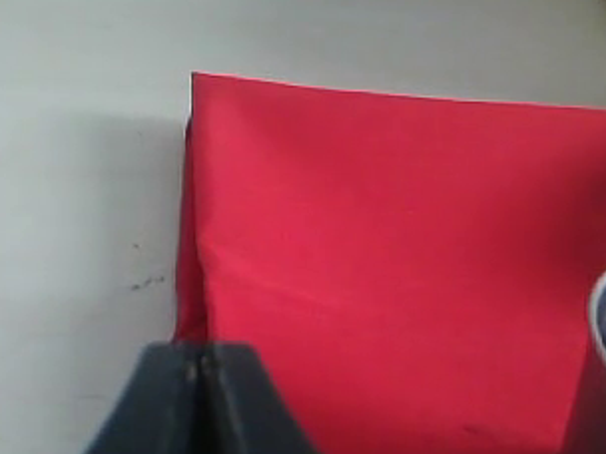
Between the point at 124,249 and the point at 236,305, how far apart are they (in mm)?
65

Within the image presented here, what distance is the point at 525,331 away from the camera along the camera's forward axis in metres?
0.381

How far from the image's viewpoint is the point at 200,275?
0.358 metres

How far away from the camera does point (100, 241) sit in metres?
0.395

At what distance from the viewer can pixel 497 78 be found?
1.748 feet

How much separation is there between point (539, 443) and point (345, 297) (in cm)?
8.2

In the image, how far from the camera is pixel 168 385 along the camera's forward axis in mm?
103

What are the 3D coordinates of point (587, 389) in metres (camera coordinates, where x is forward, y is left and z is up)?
(0.279, -0.075, -0.043)

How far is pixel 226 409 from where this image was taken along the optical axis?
0.323 feet

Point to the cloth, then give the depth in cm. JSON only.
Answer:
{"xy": [397, 218], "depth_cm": 41.2}

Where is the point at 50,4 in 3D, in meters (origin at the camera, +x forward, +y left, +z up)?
(0.544, 0.144, 0.127)

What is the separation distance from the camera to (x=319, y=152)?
427mm

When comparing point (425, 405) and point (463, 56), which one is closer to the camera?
point (425, 405)

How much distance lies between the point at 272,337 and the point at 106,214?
3.99 inches

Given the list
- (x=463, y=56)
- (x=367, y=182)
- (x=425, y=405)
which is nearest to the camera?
(x=425, y=405)

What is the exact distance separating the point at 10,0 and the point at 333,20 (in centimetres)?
18.7

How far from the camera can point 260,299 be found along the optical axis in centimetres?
36.0

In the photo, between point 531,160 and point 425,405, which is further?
point 531,160
